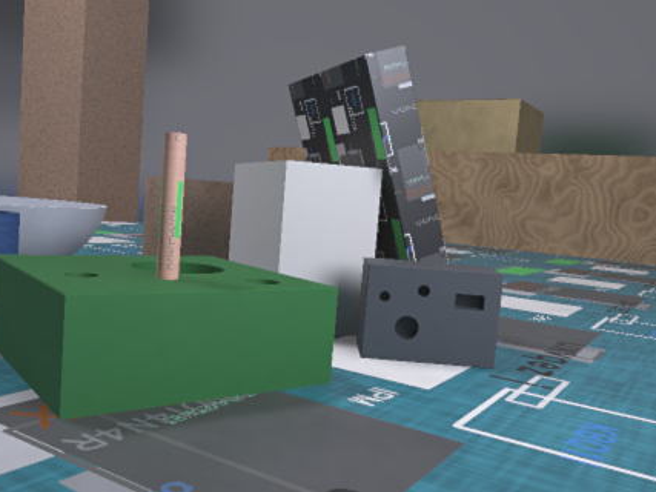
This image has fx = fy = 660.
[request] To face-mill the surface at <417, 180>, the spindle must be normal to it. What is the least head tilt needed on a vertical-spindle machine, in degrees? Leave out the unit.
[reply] 90
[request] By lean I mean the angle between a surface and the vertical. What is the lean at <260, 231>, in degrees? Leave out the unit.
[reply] 0
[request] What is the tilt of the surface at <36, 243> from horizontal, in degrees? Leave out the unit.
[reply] 52
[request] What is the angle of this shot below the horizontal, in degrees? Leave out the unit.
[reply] 4
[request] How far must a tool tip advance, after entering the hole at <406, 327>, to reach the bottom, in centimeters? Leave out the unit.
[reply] 1
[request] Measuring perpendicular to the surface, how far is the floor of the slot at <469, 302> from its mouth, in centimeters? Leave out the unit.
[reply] 1
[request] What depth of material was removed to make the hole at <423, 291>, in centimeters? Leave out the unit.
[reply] 1
